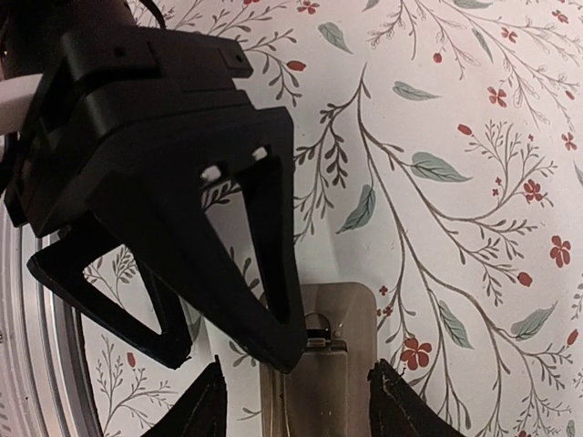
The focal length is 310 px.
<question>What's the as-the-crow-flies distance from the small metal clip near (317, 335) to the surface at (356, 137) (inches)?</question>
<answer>It comes to 3.8 in.</answer>
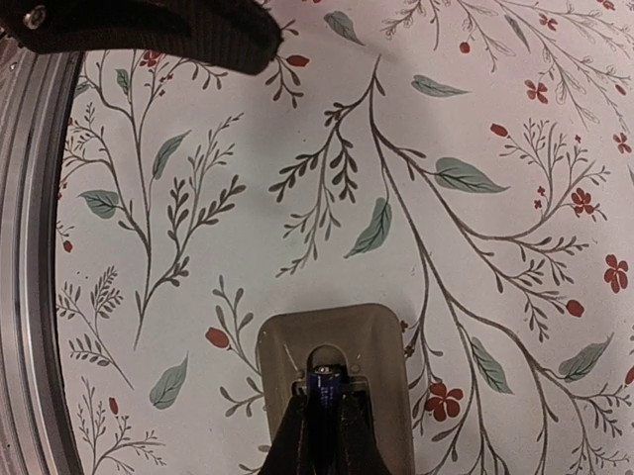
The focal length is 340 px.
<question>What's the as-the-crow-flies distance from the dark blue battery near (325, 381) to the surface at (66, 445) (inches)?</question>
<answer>It comes to 6.8 in.</answer>
